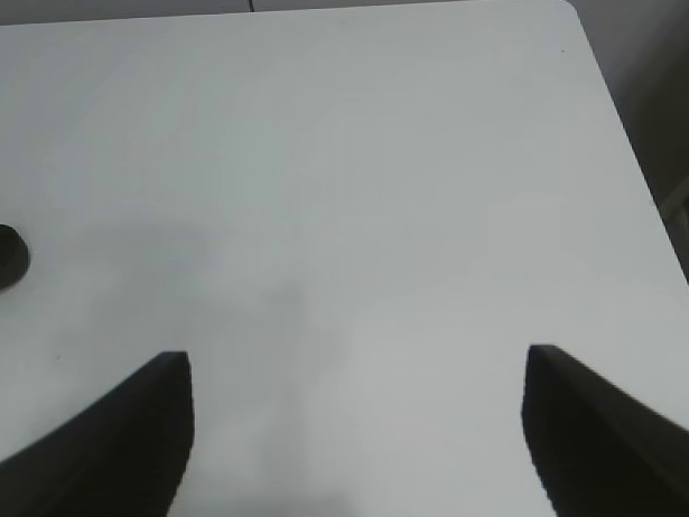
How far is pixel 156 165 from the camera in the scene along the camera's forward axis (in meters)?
0.457

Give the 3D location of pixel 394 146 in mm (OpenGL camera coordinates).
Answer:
(41, 92, -456)

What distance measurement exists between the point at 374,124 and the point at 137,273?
222 mm

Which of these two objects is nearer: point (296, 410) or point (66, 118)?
point (296, 410)

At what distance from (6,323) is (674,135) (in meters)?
0.808

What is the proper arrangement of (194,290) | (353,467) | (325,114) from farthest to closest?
1. (325,114)
2. (194,290)
3. (353,467)

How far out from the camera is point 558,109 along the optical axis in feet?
1.530

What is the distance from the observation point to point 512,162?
44.1 centimetres

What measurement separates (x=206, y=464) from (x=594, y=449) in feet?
0.196

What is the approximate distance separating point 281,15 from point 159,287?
0.305 metres

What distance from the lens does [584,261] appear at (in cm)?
39.7

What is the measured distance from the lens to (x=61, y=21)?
59.4cm

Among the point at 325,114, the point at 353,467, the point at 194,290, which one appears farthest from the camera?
the point at 325,114

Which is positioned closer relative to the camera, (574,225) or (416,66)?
(574,225)

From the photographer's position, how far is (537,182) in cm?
43.1

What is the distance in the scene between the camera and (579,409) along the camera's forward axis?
90mm

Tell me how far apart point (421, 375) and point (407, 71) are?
27.7cm

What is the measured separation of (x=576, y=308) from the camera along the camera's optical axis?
0.380 m

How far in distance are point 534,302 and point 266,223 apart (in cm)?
20.1

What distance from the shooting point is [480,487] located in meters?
0.327

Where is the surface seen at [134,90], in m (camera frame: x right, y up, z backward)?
(-0.188, 0.152, -0.502)

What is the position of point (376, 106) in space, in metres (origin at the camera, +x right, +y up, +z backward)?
(0.028, 0.130, -0.477)

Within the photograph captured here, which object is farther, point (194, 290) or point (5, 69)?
point (5, 69)
